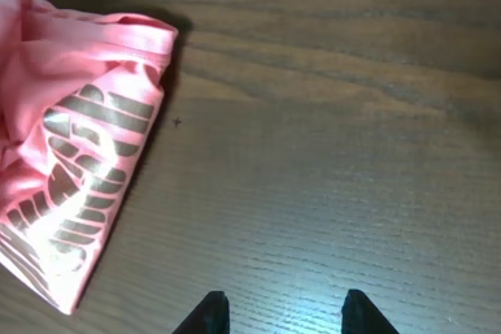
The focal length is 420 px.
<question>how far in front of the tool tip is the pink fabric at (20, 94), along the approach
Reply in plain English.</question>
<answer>Projected onto the approach axis, the distance from the fingertips to the pink fabric at (20, 94) comes to 8 in.</answer>
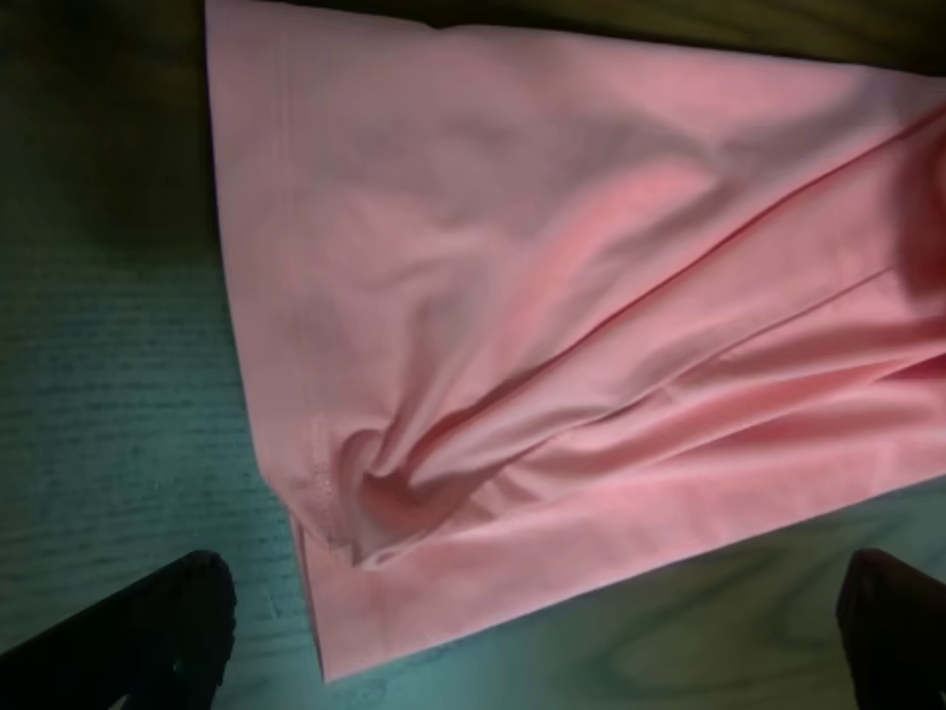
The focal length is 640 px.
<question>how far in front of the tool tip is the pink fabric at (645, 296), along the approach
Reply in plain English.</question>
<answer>Projected onto the approach axis, the distance from the fingertips to the pink fabric at (645, 296) comes to 5 in.</answer>
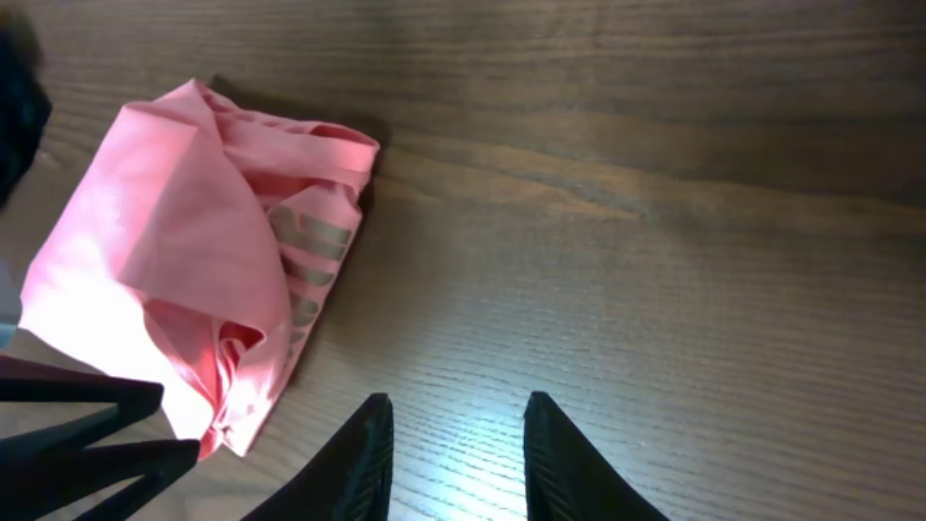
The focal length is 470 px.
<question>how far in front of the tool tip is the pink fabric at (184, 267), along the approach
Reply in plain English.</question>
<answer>Projected onto the approach axis, the distance from the fingertips to the pink fabric at (184, 267) comes to 5 in.</answer>
